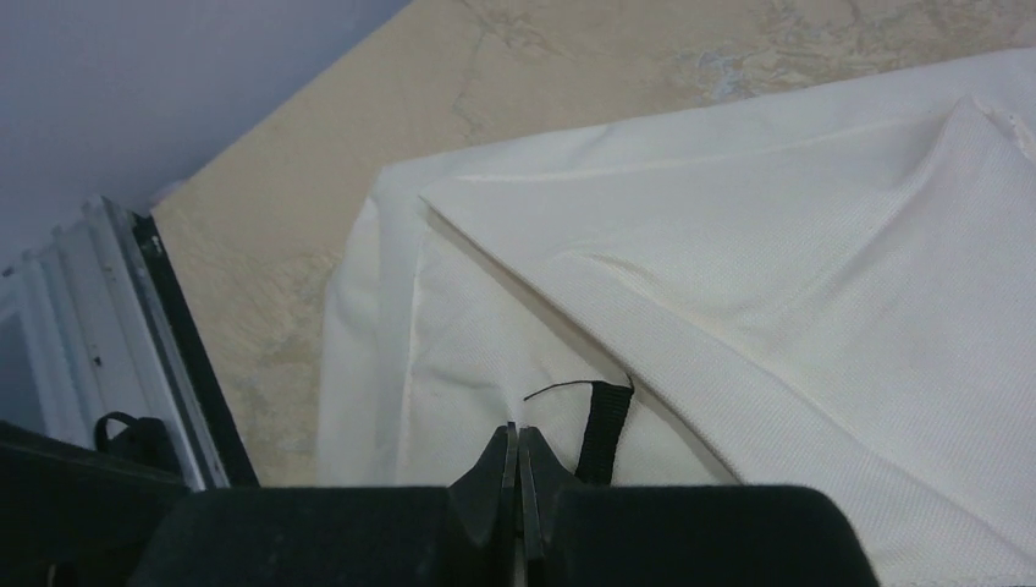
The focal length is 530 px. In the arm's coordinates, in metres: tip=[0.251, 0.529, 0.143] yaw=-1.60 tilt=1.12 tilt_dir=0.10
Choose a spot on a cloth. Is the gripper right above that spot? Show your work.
Cloth: pixel (764, 251)
Going straight down, the gripper lands at: (565, 454)
Offset right in the picture ≈ 0.086 m
Offset up in the picture ≈ 0.079 m
Picture right, in the arm's axes = (cos(yaw), sin(yaw)) = (cos(-1.60), sin(-1.60)) = (-0.029, -1.000)
Picture up, in the arm's axes = (-sin(yaw), cos(yaw)) = (1.000, -0.029)
Move = offset right · picture right + offset up · picture up = 0.086 · (-0.029, -1.000) + 0.079 · (1.000, -0.029) = (0.077, -0.088) m
New position = tip + move = (0.251, 0.529) + (0.077, -0.088) = (0.328, 0.441) m
Distance to move = √(0.077² + (-0.088)²) = 0.117 m
Lined up (within 0.02 m)? 0.117 ≥ 0.02, so no
